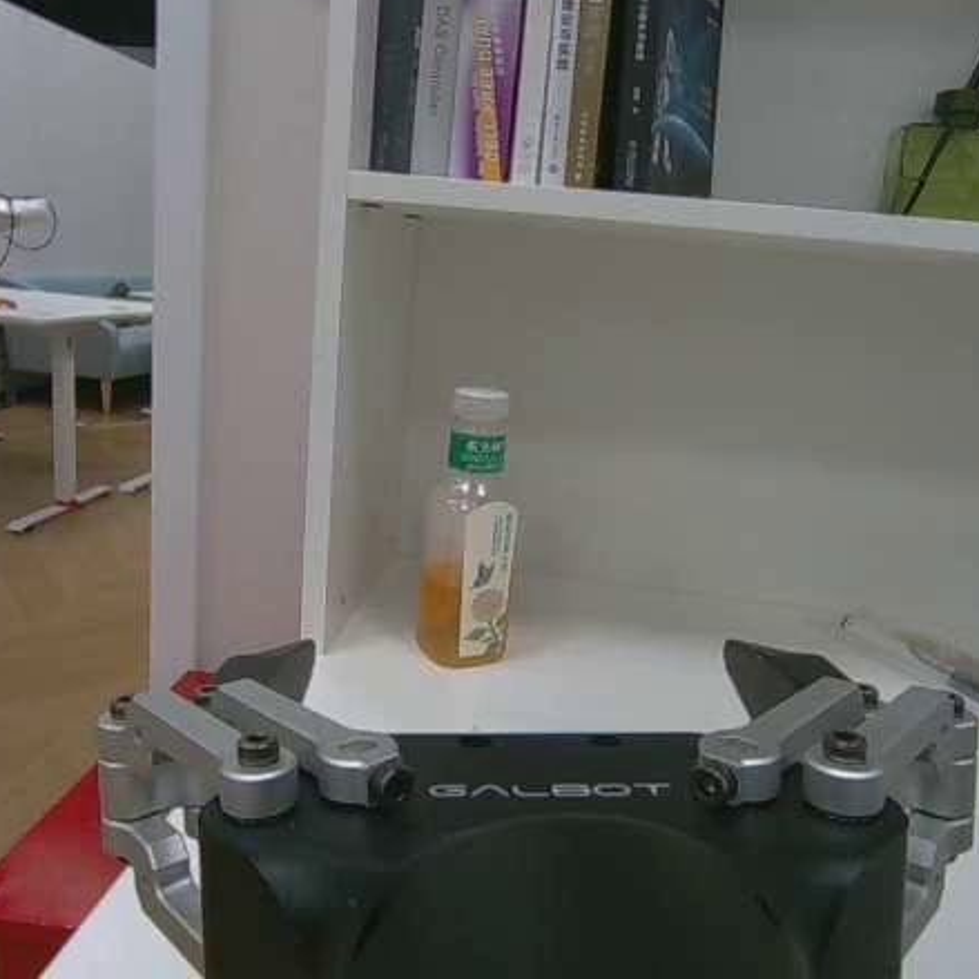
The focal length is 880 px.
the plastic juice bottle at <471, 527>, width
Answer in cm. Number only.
6.8
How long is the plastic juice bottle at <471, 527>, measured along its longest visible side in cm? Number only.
20.3
